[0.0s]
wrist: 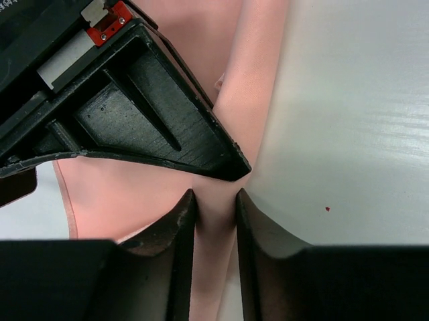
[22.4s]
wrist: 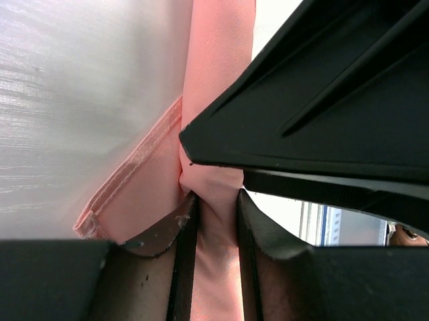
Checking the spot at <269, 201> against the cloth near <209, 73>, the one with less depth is the cloth near <209, 73>.
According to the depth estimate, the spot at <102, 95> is 109 millimeters from the camera.
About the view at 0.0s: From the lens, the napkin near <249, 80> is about 139 millimeters away.
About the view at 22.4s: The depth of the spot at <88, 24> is 103 millimeters.
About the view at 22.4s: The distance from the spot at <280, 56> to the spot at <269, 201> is 163 millimeters.
